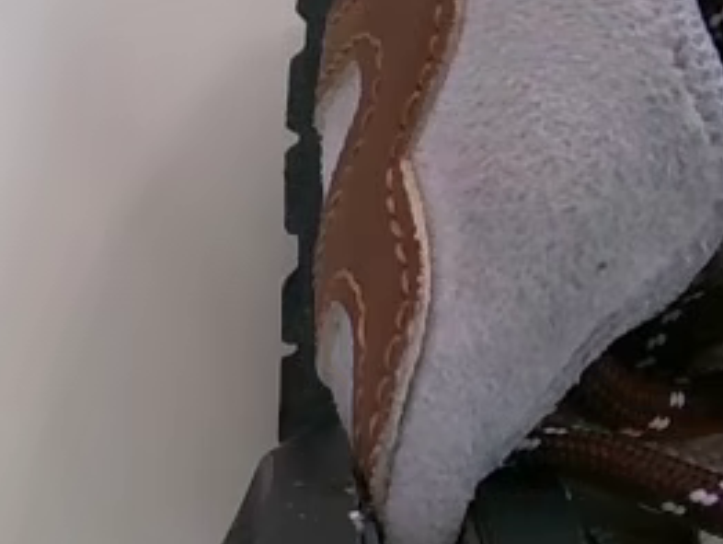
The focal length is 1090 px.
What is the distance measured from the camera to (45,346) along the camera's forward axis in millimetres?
115

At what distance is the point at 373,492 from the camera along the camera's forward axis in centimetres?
7.7

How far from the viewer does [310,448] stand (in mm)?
80

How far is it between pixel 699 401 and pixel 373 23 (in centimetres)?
3.9

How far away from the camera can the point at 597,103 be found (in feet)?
0.245

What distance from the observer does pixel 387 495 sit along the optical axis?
0.077m

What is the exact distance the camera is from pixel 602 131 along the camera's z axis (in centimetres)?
7.4

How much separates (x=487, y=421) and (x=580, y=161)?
1.9 cm

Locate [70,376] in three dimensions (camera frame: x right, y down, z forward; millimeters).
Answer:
(-31, 11, 115)

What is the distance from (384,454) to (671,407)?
0.073ft

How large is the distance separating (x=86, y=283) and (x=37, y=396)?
1.4cm

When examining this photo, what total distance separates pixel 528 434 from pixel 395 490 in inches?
0.42

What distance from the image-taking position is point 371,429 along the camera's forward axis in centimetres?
7.8

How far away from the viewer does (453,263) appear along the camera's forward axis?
0.077m

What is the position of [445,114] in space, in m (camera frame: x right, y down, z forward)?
(0.006, -0.011, 0.080)

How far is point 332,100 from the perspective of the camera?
9.1 centimetres

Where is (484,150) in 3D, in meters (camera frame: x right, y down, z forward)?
(0.008, -0.008, 0.078)

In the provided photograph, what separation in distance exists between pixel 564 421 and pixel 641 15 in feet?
0.095
